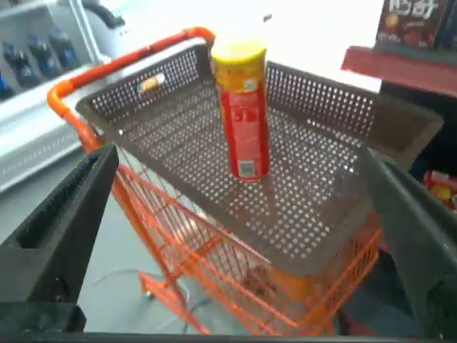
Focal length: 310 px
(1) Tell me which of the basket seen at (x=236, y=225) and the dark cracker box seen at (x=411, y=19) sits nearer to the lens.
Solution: Looks like the basket.
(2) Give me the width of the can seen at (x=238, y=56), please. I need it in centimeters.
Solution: Approximately 6.0 centimeters.
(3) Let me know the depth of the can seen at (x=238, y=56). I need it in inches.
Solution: Estimated at 14.1 inches.
